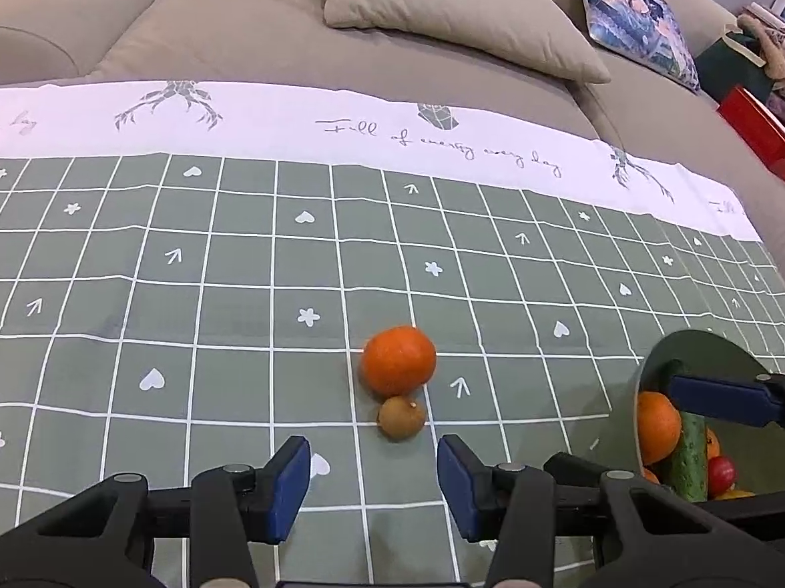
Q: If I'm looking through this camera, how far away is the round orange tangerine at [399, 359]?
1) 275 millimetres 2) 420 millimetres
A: 1
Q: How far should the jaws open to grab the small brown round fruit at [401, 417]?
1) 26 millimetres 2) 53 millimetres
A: 1
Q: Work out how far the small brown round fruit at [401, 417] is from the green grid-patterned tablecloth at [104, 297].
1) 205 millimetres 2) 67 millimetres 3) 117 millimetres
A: 1
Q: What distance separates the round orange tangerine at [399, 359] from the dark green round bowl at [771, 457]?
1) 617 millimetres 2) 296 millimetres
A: 2
